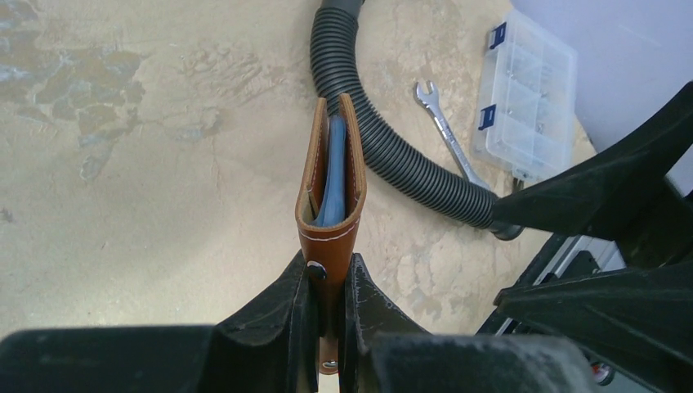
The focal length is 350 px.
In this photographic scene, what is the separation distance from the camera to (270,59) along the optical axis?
351 millimetres

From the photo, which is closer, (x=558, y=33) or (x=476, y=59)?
(x=476, y=59)

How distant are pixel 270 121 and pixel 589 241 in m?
0.484

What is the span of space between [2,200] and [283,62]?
25.3cm

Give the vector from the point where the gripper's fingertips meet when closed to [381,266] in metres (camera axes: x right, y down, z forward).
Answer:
(0.039, 0.047, 0.225)

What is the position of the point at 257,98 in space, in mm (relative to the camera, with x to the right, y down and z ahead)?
(-92, -98, 340)

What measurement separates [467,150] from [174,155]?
0.334 meters

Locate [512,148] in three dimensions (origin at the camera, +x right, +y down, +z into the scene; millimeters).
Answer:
(191, -60, 415)

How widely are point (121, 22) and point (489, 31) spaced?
0.445m

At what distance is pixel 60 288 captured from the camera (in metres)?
0.259

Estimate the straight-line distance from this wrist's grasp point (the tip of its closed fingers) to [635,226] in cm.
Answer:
18.7

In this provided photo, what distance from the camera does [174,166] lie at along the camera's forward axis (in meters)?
0.302

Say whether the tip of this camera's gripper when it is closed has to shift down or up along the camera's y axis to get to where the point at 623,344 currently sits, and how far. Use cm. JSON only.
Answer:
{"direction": "down", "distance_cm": 4.2}

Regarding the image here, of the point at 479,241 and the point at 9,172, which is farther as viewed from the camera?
the point at 479,241

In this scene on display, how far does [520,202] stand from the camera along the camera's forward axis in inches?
8.56

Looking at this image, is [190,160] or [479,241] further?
[479,241]

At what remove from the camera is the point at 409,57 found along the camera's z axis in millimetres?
424

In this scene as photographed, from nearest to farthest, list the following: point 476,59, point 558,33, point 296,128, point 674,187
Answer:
point 674,187
point 296,128
point 476,59
point 558,33

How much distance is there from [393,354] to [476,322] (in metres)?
0.432

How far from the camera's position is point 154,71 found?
0.305 metres

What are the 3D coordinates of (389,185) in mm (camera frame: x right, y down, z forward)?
(41, -16, 391)

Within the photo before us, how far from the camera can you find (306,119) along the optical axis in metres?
0.358

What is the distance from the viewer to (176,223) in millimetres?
297

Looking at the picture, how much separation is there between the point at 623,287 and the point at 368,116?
0.818 feet

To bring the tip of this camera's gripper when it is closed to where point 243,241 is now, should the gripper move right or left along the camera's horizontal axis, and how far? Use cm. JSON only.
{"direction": "left", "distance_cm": 9.0}

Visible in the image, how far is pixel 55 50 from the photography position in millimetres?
277

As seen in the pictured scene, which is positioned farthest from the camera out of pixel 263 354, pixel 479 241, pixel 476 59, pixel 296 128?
pixel 476 59
